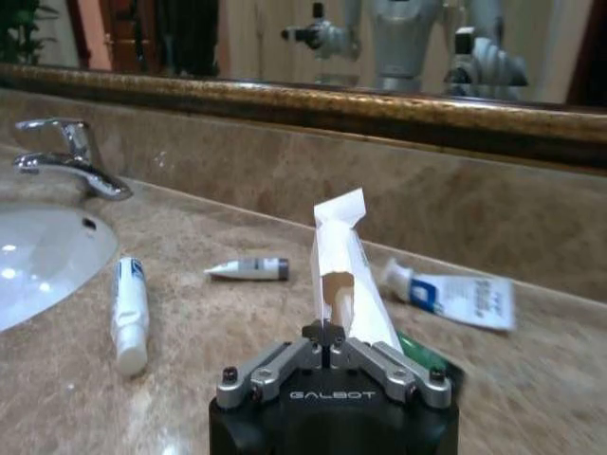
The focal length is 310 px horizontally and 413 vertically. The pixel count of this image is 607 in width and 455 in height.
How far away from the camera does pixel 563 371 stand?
12.72 inches

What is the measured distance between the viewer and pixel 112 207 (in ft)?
2.006

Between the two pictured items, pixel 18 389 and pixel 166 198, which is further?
pixel 166 198

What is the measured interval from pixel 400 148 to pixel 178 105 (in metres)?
0.419

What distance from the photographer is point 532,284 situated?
42.2cm

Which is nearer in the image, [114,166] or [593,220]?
[593,220]

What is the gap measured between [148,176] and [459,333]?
65.3 cm

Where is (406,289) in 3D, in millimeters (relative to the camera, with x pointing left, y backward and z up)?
(-129, -393, -53)

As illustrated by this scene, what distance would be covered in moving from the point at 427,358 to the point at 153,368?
0.280 m

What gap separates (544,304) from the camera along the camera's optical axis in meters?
0.396

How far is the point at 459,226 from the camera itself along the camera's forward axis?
0.443 metres

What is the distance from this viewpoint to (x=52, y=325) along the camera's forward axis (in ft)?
1.206

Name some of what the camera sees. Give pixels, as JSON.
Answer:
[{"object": "white paper wrapper", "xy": [341, 271]}]

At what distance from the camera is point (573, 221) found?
382 millimetres

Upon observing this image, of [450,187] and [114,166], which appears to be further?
[114,166]

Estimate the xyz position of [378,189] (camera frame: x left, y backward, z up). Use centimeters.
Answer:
(-11.4, -47.8, 5.3)

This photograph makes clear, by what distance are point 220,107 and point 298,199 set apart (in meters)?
0.188

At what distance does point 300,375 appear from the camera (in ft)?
0.496
